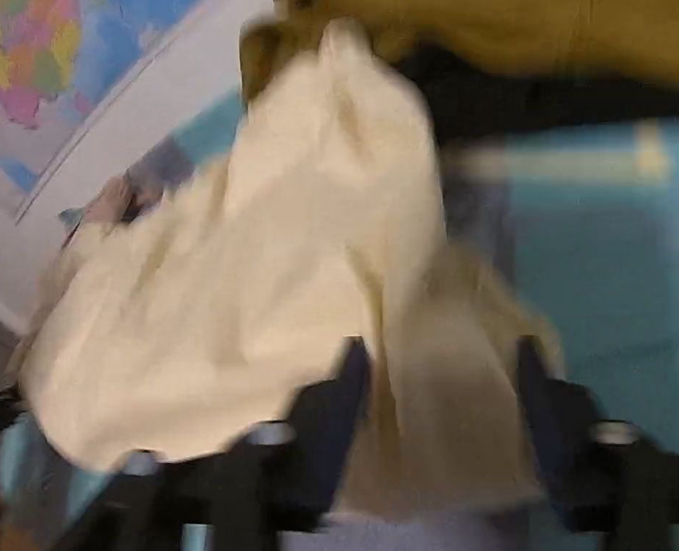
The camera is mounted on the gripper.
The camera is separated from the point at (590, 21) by 172 millimetres.
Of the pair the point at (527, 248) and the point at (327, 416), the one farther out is the point at (527, 248).
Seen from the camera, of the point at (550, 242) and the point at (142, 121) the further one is the point at (142, 121).
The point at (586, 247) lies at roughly 157 millimetres from the camera.
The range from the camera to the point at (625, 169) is 165 millimetres.
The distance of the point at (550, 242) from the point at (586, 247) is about 16 millimetres.
